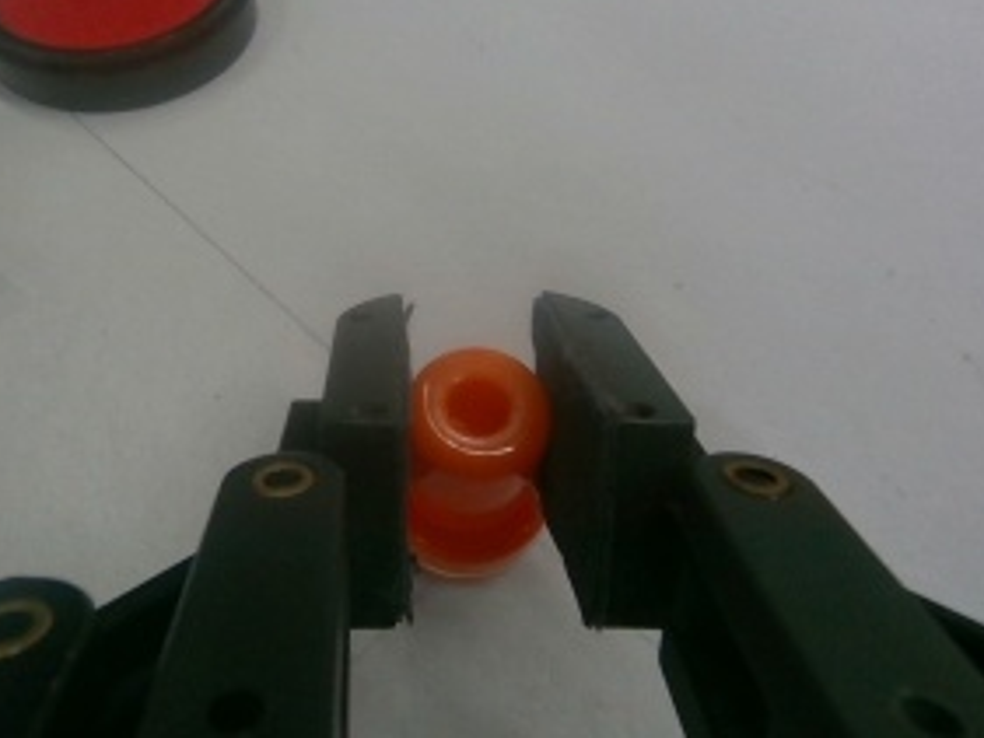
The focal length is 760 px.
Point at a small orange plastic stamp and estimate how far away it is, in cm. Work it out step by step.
Pixel: (481, 407)
Opposite edges: (479, 351), (479, 575)
Size in the image = 575 - 351 = 224 px
Real size: about 2.7 cm
Depth = focal length * real size / size in the image = 760 * 2.7 / 224 = 9.2 cm
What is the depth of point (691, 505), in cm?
7.0
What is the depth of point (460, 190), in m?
0.167
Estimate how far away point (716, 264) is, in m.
0.158
